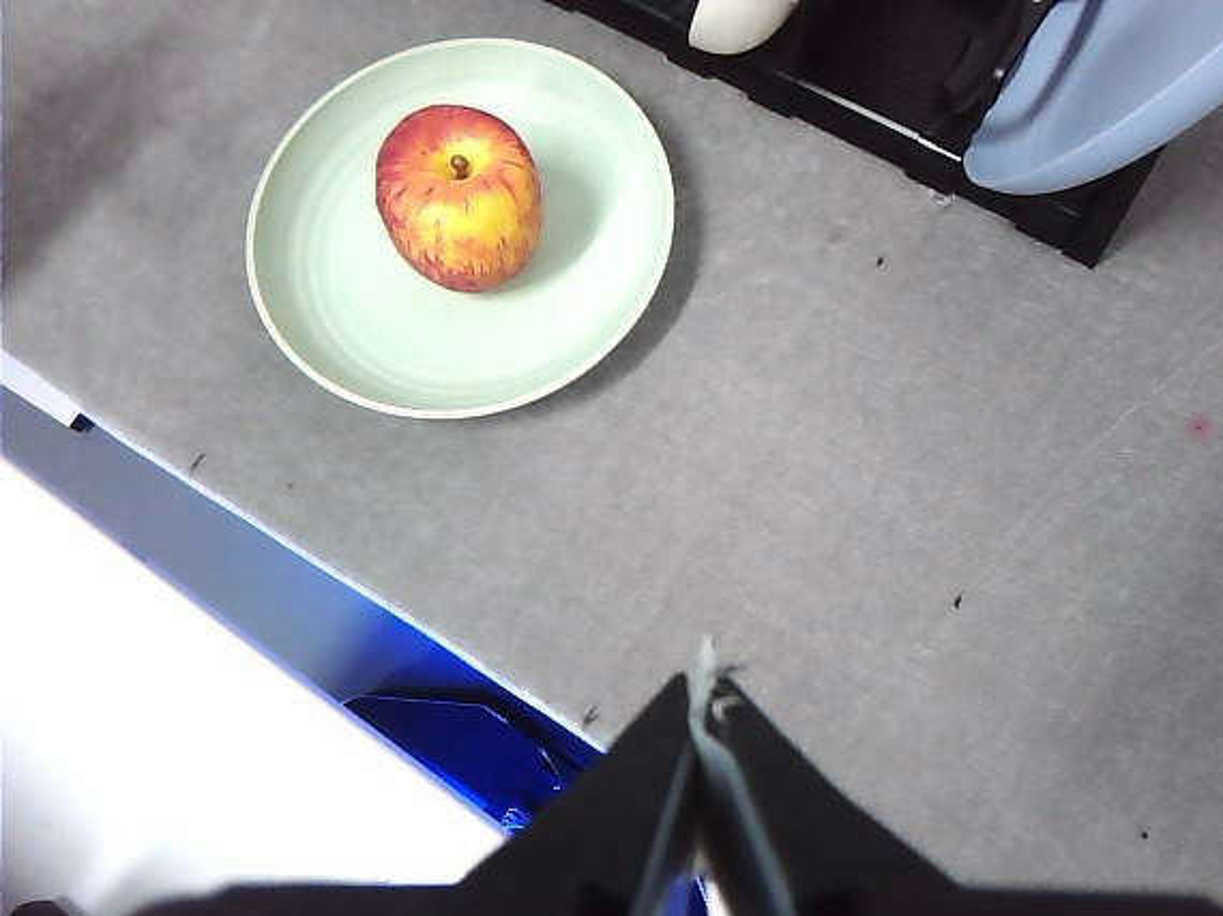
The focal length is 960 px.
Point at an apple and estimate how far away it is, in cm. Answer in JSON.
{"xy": [460, 202], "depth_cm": 39.9}
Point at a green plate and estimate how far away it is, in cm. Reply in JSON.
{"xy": [402, 344], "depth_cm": 45.2}
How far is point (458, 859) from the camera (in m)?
0.388
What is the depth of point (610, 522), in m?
0.428
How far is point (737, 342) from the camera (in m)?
0.449
